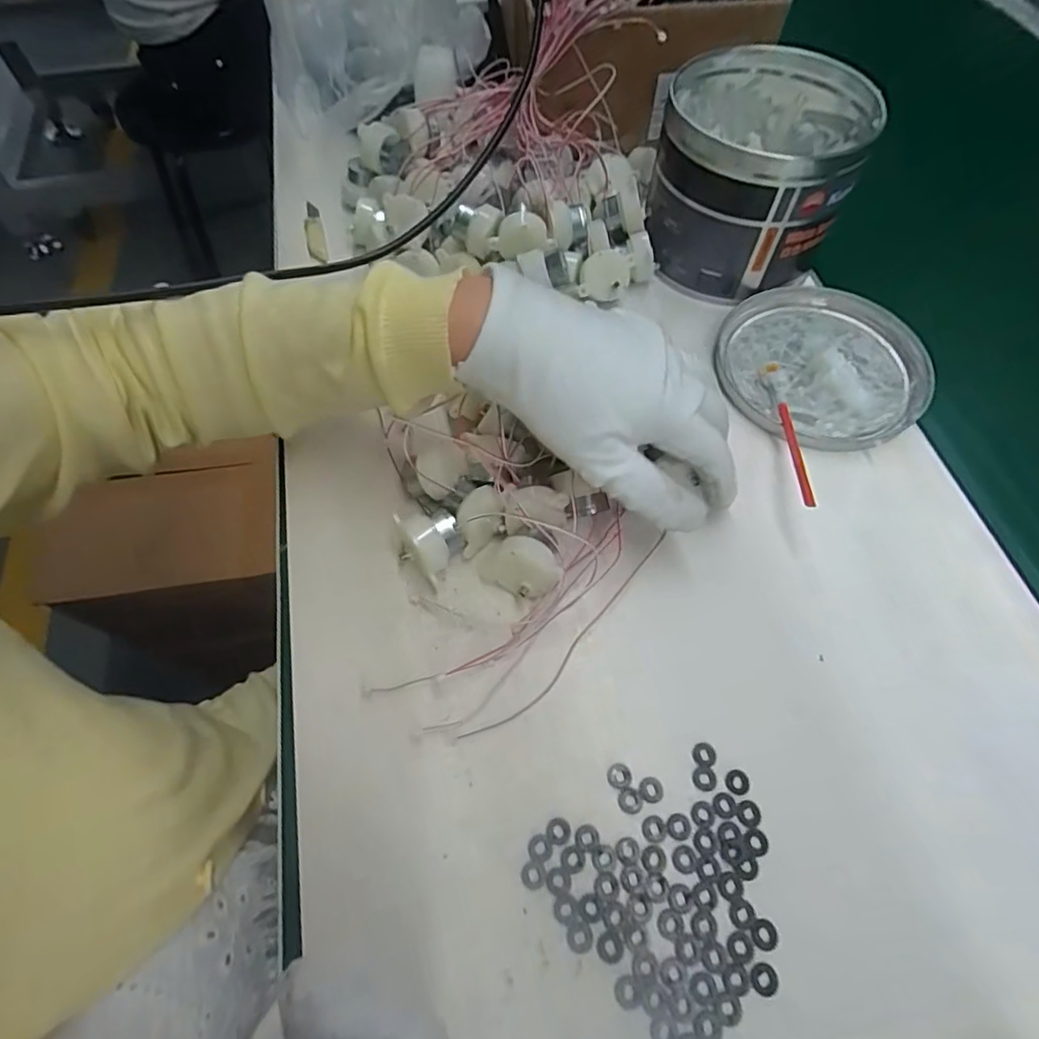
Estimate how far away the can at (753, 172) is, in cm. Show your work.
Edge pixels: (736, 46), (736, 302)
Actual size parallel to the image plane ≈ 17.7 cm
Apparent size = 302 − 46 = 256 px
Focal length ≈ 580 px
Depth = focal length × actual size ÷ apparent size = 580 × 17.7 ÷ 256 = 40.1 cm
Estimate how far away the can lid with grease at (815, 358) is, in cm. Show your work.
Edge pixels: (714, 370), (935, 370)
Actual size parallel to the image plane ≈ 14.5 cm
Apparent size = 935 − 714 = 221 px
Depth = focal length × actual size ÷ apparent size = 580 × 14.5 ÷ 221 = 38.1 cm
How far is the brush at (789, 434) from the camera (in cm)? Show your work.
Edge pixels: (767, 363), (806, 507)
Actual size parallel to the image plane ≈ 9.1 cm
Apparent size = √((806 − 767)² + (507 − 363)²) = 149 px
Depth = focal length × actual size ÷ apparent size = 580 × 9.1 ÷ 149 = 35.4 cm
